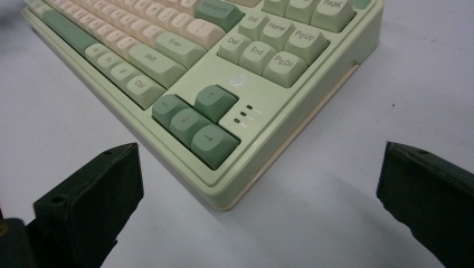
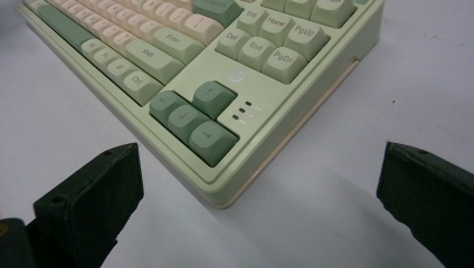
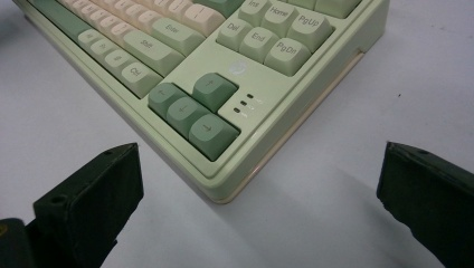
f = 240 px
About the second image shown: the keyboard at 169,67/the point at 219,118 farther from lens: keyboard at 169,67
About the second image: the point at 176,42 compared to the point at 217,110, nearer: point at 217,110
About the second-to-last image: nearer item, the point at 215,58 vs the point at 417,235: point at 417,235
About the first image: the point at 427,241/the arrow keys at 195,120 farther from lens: arrow keys at 195,120
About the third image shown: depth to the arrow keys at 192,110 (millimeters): 117
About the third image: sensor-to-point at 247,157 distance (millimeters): 109
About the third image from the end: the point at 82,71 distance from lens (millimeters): 187
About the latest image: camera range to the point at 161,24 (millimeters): 161
